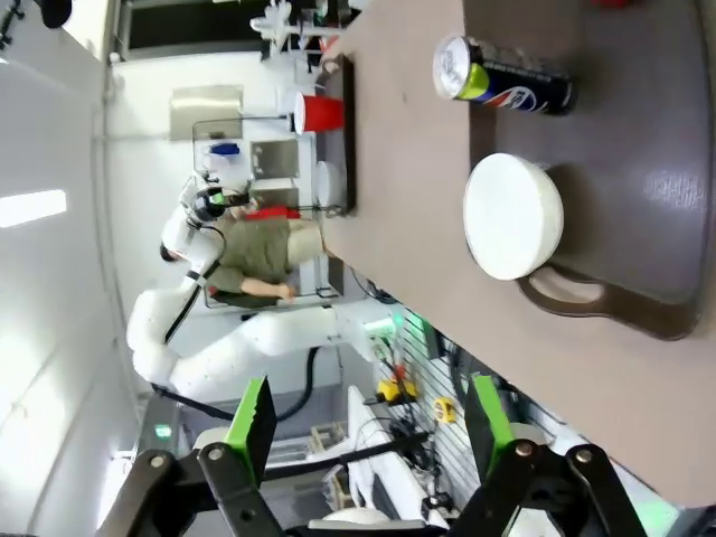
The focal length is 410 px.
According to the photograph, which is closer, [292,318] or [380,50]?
[380,50]

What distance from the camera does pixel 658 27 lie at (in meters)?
0.194

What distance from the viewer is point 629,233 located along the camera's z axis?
0.871ft

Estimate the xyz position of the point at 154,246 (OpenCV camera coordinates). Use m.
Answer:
(-2.075, -0.303, 3.677)

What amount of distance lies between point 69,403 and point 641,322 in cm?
356.0

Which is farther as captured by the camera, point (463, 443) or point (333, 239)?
point (333, 239)

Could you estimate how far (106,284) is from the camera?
3391 mm

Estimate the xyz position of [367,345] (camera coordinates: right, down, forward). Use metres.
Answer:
(0.011, 0.187, 1.105)

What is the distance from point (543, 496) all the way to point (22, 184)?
313.7cm

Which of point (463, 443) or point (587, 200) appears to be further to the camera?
point (463, 443)

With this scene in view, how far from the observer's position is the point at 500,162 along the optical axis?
0.332m

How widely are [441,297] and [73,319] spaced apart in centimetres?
333.1

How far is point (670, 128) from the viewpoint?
212 millimetres

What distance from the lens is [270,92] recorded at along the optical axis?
11.519 ft

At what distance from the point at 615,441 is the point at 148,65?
417.3cm

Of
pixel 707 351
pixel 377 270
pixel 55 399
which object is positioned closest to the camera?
pixel 707 351

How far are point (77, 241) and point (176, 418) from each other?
2.311 meters

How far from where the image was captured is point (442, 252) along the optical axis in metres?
0.562

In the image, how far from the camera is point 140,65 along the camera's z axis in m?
3.058

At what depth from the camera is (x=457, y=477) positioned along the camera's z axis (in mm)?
858

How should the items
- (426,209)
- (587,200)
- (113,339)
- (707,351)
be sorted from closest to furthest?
(707,351)
(587,200)
(426,209)
(113,339)

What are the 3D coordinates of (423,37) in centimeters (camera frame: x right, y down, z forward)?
(8.8, -35.3, 52.3)

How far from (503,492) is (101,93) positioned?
421.8cm
